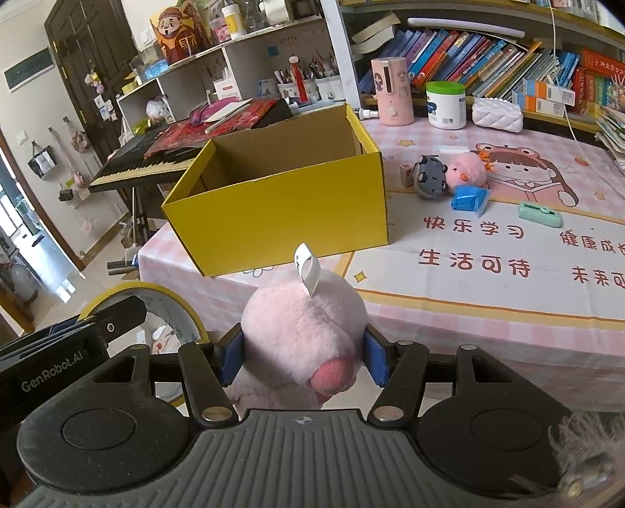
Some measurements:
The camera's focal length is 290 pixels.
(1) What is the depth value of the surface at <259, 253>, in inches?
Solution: 13.6 in
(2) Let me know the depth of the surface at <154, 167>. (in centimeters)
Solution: 81.7 cm
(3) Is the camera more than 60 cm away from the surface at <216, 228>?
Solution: nope
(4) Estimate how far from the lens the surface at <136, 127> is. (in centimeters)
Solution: 120.9 cm
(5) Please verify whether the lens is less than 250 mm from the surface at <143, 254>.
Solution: nope
